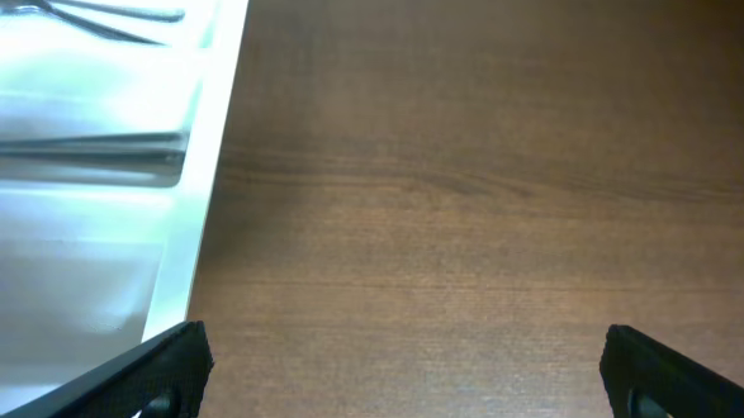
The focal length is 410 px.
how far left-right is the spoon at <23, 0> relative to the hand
28.1 cm to the left
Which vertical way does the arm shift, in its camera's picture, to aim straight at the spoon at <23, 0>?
Up
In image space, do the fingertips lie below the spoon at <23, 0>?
Yes
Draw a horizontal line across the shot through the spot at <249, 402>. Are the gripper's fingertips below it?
No
